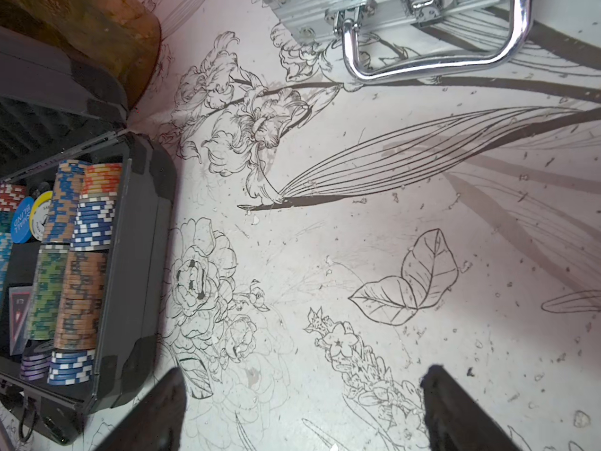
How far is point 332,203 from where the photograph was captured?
0.719 feet

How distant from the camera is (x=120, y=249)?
25.8 cm

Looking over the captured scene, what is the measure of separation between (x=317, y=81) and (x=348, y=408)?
8.26 inches

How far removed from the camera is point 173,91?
0.35 m

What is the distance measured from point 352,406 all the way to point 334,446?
24 millimetres

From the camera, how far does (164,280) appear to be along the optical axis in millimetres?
301

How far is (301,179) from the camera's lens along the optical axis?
236 millimetres

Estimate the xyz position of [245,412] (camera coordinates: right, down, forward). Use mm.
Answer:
(-38, 121, 230)

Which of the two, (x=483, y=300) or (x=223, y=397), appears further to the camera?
(x=223, y=397)

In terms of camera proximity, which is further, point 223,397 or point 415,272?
point 223,397

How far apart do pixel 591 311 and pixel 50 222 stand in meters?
0.39

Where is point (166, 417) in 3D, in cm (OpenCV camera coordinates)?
(-3.5, 4.6, 8.6)

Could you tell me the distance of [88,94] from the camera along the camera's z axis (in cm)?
24.5

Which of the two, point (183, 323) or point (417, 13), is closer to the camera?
point (417, 13)

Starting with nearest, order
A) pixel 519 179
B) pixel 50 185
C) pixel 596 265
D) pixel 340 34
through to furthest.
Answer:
pixel 596 265
pixel 519 179
pixel 340 34
pixel 50 185

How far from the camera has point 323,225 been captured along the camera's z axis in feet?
0.72

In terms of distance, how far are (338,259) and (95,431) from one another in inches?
11.66

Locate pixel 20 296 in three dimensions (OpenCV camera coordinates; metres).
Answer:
(-0.294, 0.069, 0.341)

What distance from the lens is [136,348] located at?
0.27 meters

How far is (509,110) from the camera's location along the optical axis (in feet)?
0.56

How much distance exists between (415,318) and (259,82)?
21.7cm

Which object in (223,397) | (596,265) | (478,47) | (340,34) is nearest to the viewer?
(596,265)
